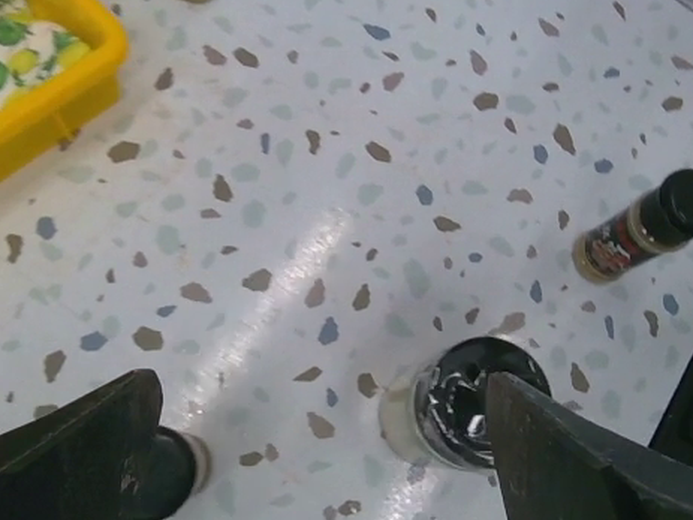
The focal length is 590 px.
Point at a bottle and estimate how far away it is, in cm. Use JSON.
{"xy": [684, 209], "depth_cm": 32.1}
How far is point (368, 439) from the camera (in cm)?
36.6
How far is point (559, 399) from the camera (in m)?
0.392
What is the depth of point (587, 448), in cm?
9.2
